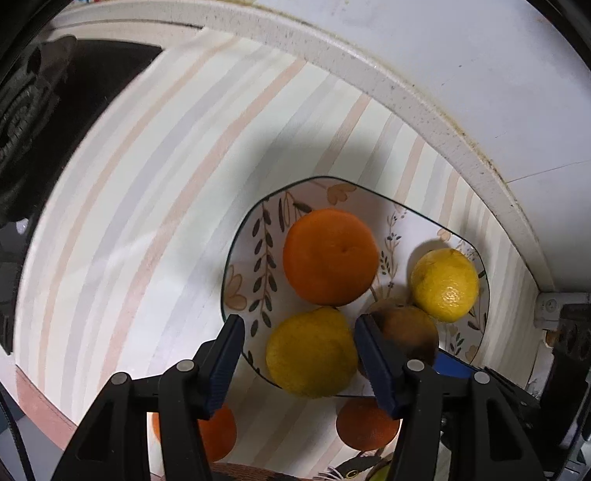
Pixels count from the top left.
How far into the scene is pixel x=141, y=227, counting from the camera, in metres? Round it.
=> 0.16 m from the camera.
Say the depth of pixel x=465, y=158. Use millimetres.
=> I'd say 218 mm.
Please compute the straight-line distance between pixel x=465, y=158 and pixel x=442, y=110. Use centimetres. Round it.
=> About 6 cm, straight-line.
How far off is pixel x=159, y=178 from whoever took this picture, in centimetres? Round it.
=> Looks like 16 cm.
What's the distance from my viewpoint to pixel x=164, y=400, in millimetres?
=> Its depth is about 50 mm.
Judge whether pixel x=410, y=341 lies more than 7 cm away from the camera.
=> yes
